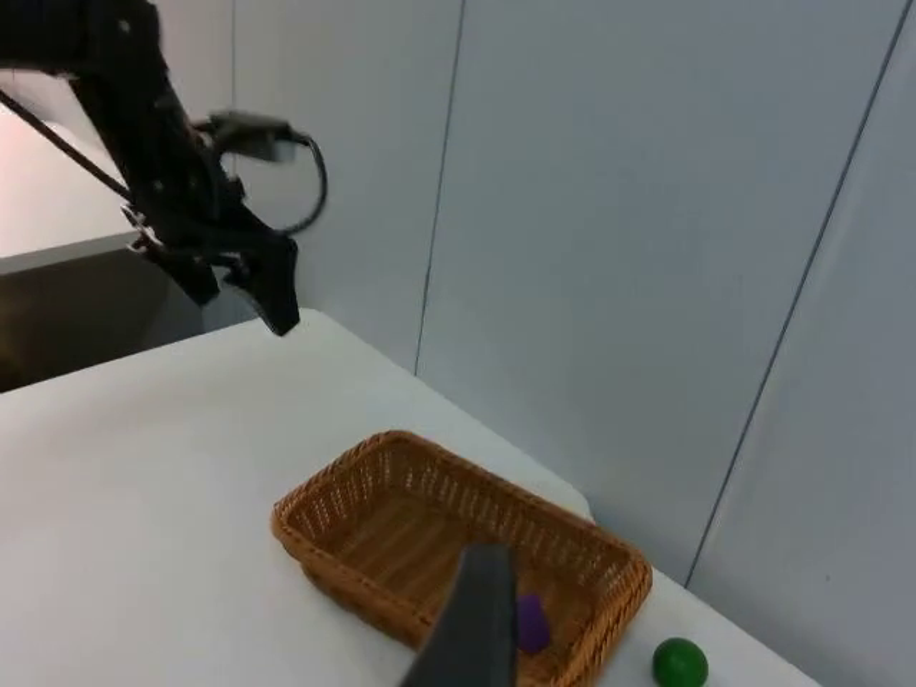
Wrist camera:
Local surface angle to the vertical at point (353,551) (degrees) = 89
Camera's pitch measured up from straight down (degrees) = 61
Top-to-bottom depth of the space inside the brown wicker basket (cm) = 5.9
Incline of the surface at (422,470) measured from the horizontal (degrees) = 75
